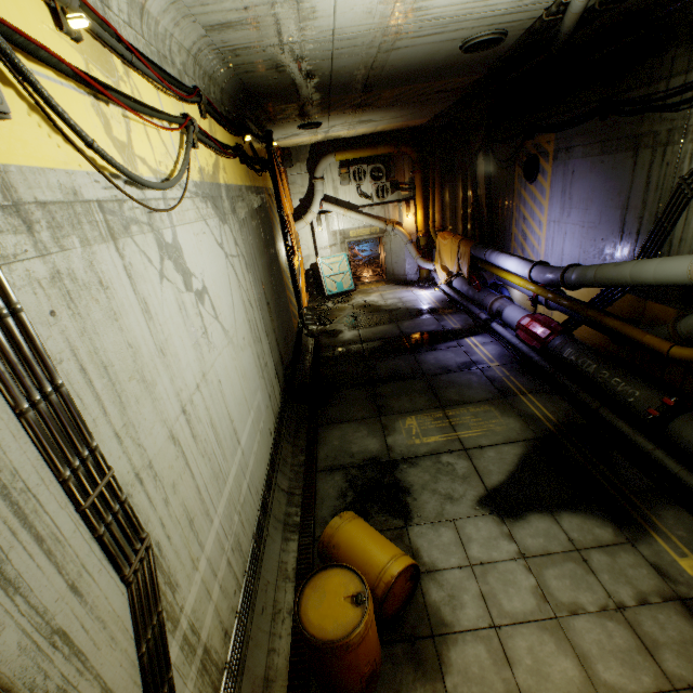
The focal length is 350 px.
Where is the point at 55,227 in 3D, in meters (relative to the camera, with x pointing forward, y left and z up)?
(2.13, 1.79, 0.73)

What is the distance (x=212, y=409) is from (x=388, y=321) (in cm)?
1054

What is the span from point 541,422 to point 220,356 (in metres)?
6.55

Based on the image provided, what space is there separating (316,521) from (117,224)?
5.18 m

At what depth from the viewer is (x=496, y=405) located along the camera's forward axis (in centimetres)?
802

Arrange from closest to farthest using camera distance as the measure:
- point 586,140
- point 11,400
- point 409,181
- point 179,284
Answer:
point 11,400
point 179,284
point 586,140
point 409,181

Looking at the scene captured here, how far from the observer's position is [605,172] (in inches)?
315

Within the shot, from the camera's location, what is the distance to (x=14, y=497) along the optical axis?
164 cm

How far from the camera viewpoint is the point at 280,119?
10398 mm

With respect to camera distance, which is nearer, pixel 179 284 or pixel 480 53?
pixel 179 284

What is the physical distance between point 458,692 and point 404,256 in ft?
55.6

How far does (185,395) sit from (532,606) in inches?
191

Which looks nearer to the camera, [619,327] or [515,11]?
[515,11]

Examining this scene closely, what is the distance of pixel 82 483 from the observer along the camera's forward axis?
2.01 m

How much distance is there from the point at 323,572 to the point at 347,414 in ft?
15.6

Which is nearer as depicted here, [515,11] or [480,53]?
[515,11]

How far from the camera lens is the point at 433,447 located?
23.2ft

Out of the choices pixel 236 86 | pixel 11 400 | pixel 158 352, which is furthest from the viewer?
pixel 236 86

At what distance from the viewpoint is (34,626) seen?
5.38 ft

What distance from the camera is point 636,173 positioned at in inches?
285

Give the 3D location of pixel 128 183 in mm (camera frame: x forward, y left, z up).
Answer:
(2992, 1884, 1407)

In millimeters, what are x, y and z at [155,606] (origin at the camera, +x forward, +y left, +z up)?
(2457, 1355, -1847)

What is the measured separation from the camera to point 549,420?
7312 mm
